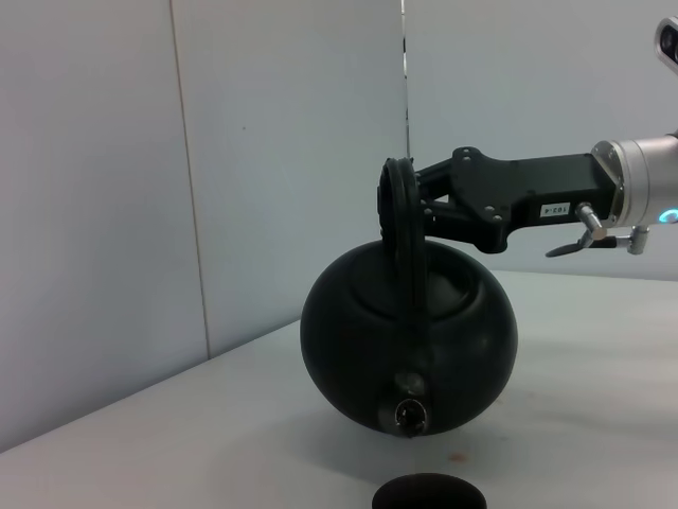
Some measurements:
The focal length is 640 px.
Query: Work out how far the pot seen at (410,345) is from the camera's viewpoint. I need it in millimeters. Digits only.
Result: 332
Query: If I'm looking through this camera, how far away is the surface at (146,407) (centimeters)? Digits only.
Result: 51.0
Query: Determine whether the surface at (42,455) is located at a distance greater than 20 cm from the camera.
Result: yes
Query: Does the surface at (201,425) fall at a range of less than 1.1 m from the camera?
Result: yes
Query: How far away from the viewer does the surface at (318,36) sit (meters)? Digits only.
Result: 0.727
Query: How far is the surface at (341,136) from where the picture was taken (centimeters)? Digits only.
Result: 77.4
